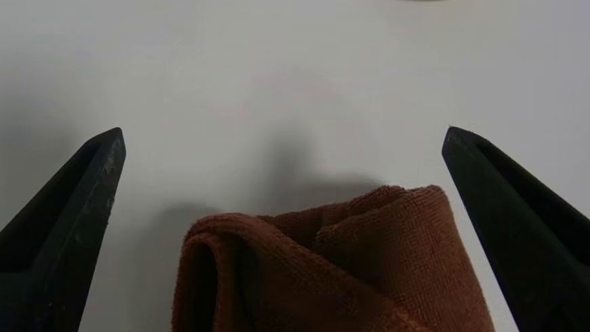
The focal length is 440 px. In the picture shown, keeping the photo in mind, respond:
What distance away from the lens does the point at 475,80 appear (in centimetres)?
24.7

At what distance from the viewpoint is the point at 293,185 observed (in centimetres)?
20.9

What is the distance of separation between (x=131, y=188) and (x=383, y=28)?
15.8cm

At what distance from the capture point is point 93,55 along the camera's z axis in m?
0.203

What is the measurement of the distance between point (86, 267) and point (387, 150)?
6.52 inches

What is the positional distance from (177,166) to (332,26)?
113 millimetres

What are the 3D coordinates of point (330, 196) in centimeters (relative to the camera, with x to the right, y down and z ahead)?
(1.6, 1.4, 21.2)

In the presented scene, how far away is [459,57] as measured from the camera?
0.816 ft

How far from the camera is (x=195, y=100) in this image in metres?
0.210

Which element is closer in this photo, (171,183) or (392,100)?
(171,183)

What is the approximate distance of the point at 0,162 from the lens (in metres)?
0.182

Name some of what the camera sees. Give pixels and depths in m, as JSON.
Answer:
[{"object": "towel", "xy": [336, 290], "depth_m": 0.142}]

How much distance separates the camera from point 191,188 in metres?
0.198

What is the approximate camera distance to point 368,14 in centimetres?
24.4

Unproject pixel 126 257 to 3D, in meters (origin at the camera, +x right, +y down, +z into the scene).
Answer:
(-0.073, 0.040, 0.185)

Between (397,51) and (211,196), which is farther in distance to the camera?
(397,51)

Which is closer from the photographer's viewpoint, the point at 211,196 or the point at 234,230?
the point at 234,230
